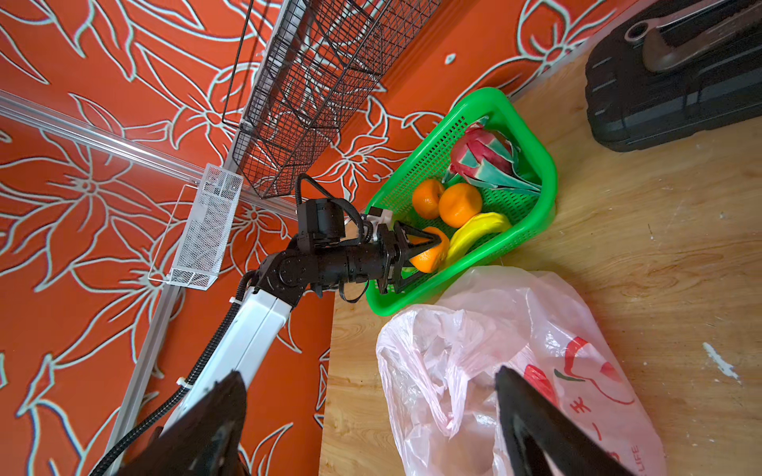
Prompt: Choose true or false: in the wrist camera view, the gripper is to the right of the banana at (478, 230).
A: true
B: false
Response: B

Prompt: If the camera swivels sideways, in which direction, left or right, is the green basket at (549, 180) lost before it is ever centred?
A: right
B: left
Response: B

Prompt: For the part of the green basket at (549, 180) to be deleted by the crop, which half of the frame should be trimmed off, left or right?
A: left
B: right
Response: B

